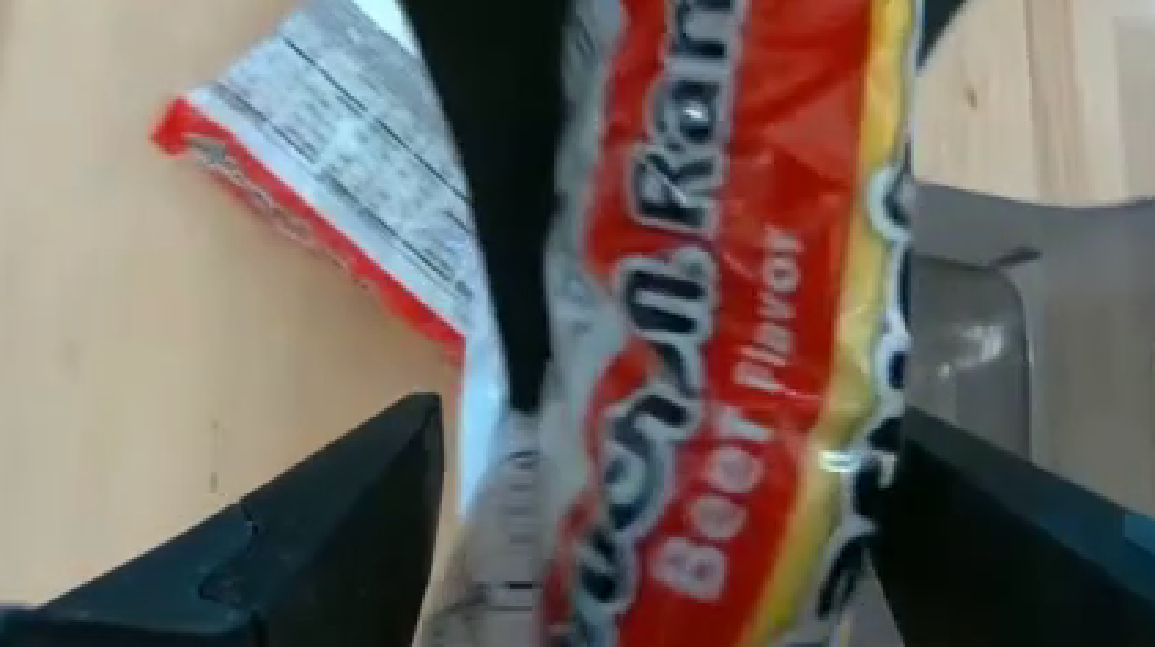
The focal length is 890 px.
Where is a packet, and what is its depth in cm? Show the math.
Position in the image: (637, 631)
Edge pixels: (550, 240), (904, 315)
Apparent span = √((904 - 550)² + (315 - 240)²) = 362 px
Actual span ≈ 3.7 cm
Distance = focal length · actual span / apparent span = 890 · 3.7 / 362 = 9.1 cm
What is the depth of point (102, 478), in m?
0.253
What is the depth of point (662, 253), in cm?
8.5
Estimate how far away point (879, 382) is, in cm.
8.2
